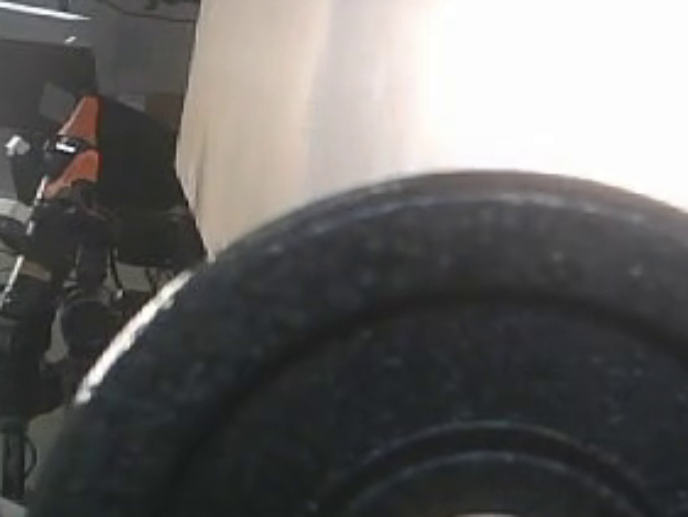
In the comparison between point (84, 471) and point (295, 35), the closer to the camera is point (84, 471).
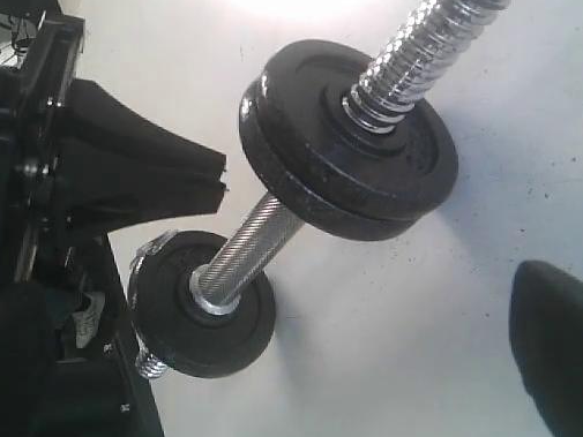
In the comparison between point (290, 248) and point (211, 133), the closer to the camera is point (290, 248).
